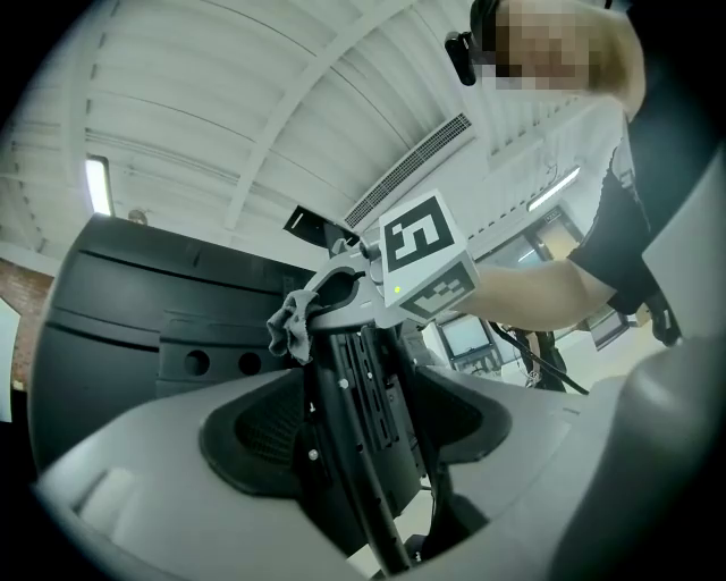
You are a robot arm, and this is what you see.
**Question:** How far off is the spot at pixel <288, 269> from whoever took this picture?
**Answer:** 46.5 cm

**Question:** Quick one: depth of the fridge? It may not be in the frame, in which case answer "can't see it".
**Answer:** can't see it

**Question:** Give a pixel on the TV stand post, and its distance along the optical axis in cm. It may not be in the frame, in which case answer "can't see it".
**Answer:** <364, 420>, 26.3 cm

**Question:** The spot at pixel <343, 339> is how far from the spot at pixel <251, 299>?
**Answer:** 20.7 cm

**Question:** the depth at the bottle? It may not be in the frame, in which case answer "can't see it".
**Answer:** can't see it

